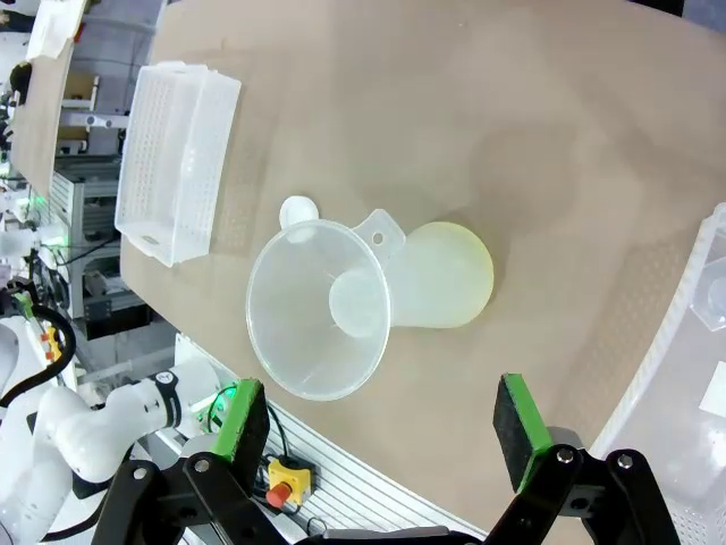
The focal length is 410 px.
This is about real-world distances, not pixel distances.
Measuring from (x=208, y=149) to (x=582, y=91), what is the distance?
18.53 inches

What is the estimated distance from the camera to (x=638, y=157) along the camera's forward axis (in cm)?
29.6

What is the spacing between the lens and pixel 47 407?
0.59m

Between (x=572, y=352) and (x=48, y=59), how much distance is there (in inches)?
77.74

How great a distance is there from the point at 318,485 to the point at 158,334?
80.54 inches

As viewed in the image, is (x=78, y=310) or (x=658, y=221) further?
(x=78, y=310)

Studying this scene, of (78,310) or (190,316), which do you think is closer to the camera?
(190,316)

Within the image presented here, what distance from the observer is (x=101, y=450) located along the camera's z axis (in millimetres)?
554

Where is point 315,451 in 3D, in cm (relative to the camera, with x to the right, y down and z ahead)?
(-9.3, 33.0, 73.5)

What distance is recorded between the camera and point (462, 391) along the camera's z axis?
41.7 centimetres

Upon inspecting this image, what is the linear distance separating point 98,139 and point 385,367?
131.80 inches

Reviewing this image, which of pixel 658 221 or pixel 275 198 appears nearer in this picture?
pixel 658 221

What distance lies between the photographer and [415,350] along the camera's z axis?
0.44 meters

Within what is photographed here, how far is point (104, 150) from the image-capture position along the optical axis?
8.563 feet

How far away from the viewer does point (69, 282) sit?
138.1 cm

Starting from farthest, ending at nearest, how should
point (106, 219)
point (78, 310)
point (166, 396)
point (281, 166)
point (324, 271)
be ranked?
1. point (106, 219)
2. point (78, 310)
3. point (166, 396)
4. point (281, 166)
5. point (324, 271)

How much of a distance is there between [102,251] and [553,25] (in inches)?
70.03

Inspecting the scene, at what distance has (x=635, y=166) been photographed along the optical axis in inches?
11.76

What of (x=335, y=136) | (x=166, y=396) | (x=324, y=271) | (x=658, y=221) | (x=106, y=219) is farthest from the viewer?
(x=106, y=219)

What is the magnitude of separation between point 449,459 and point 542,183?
0.31 m

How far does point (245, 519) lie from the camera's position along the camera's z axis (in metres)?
0.08

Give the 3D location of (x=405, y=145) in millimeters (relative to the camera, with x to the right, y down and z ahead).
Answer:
(43, -139, 415)

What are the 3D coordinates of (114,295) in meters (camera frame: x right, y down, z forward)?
(-1.151, 0.079, 1.645)
